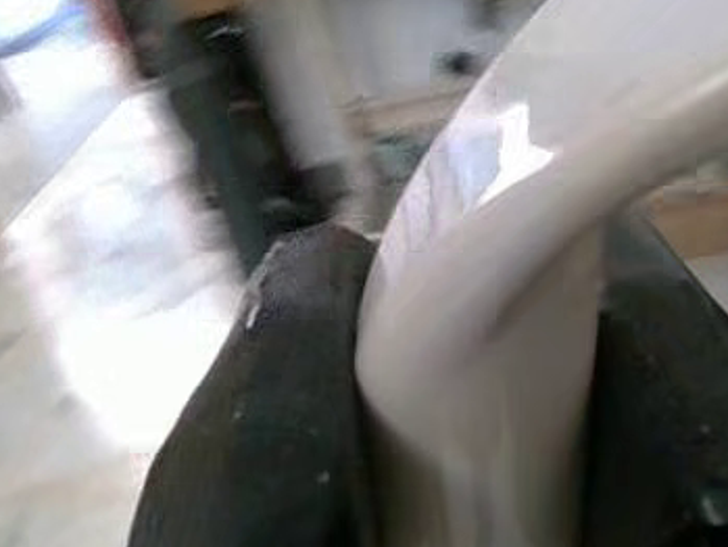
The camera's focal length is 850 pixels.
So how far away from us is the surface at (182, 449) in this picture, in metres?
0.061 metres
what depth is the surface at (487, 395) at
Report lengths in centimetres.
6.3 centimetres
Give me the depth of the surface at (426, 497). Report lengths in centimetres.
7.0 centimetres
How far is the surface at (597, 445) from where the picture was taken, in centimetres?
6.9 centimetres
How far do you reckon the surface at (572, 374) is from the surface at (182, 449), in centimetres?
3.0 centimetres
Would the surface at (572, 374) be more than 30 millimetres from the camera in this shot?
yes
